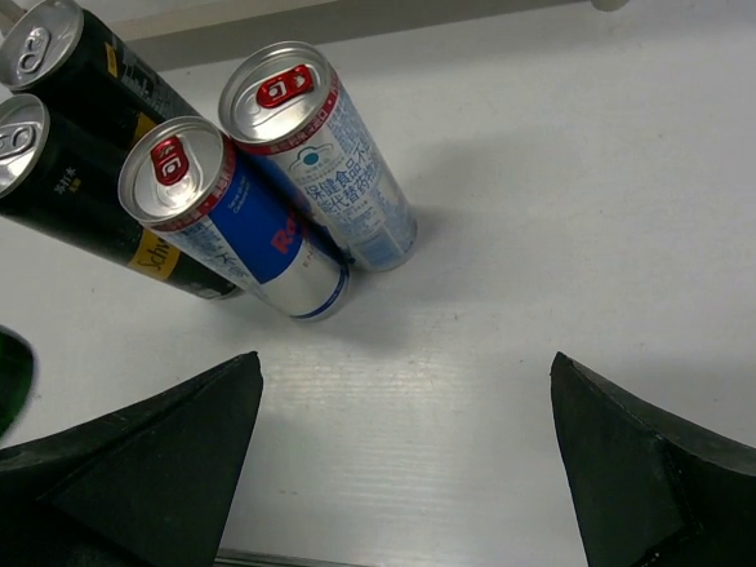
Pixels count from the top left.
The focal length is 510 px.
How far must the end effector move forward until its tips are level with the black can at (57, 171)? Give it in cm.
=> 10.0 centimetres.
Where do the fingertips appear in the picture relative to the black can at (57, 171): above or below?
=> In the picture, the fingertips are below the black can at (57, 171).
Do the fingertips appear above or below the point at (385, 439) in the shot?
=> The fingertips appear above the point at (385, 439) in the shot.
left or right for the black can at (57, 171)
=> Easy: left.
